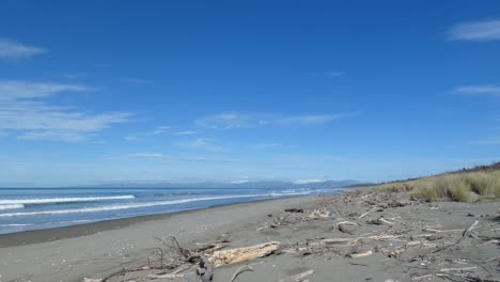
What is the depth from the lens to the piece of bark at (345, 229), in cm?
869.1
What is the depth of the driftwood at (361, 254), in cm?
584.8
